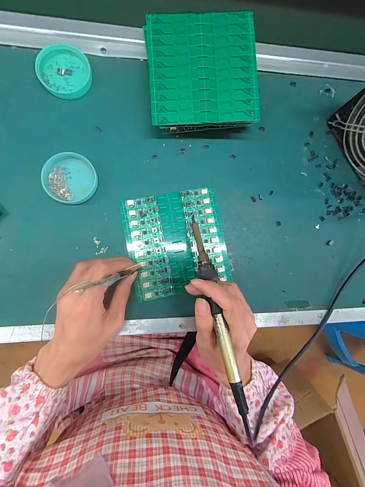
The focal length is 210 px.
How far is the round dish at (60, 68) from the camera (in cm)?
27.9
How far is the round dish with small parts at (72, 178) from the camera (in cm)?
27.0
